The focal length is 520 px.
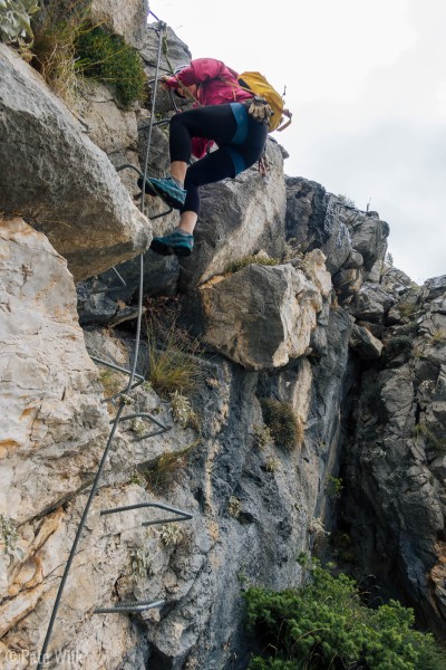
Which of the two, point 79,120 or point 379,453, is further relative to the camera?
point 379,453

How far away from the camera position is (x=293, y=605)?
620 cm

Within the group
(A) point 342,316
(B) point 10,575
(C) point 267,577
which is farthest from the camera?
(A) point 342,316

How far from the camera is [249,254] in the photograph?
26.2ft

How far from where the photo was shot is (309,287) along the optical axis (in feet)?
28.5

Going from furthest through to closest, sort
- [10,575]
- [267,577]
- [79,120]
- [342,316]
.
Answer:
[342,316] > [267,577] > [79,120] > [10,575]

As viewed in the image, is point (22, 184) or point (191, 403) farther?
point (191, 403)

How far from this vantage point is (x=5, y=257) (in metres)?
3.27

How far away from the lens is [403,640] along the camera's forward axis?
281 inches

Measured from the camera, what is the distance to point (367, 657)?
19.3ft

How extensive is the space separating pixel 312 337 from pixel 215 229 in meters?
3.75

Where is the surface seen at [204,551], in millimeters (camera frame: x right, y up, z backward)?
(-195, -2291, -5559)

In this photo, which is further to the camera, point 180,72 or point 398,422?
point 398,422

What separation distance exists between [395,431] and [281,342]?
7313 millimetres

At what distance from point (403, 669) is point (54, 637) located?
423 cm

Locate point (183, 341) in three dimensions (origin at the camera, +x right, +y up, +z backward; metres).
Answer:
(-0.52, -0.08, -6.85)

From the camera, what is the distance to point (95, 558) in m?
4.14

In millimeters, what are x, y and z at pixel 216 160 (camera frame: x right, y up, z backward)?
(-64, 1817, -5449)

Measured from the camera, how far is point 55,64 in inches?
162

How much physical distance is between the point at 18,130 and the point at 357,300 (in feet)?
43.5

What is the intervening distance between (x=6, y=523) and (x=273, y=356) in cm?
484

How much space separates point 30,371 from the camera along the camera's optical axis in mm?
3219

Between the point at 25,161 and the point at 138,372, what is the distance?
3328mm
